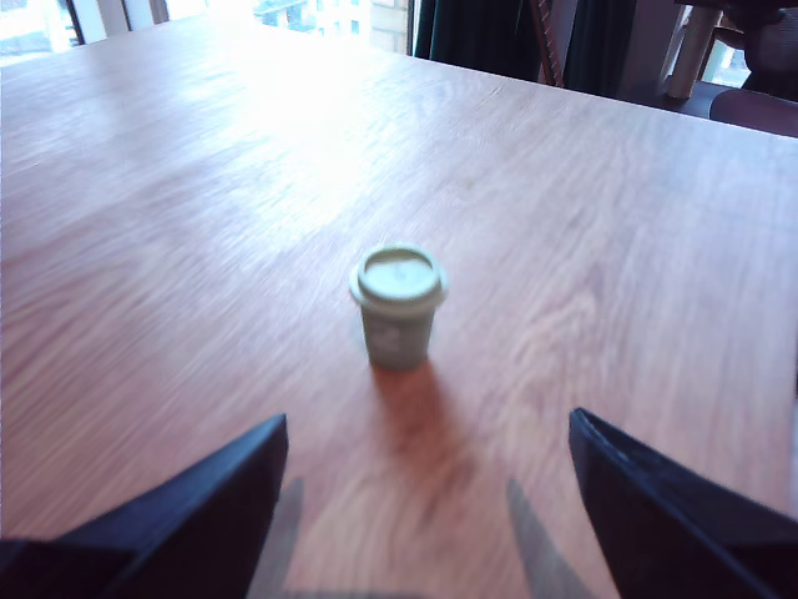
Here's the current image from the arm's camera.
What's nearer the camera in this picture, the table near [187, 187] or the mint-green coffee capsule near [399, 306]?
The mint-green coffee capsule.
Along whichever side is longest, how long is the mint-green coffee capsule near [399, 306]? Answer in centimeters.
About 4.9 cm.
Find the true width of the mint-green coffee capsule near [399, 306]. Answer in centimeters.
About 2.8 cm.
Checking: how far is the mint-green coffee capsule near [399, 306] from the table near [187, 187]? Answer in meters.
About 0.199 m.
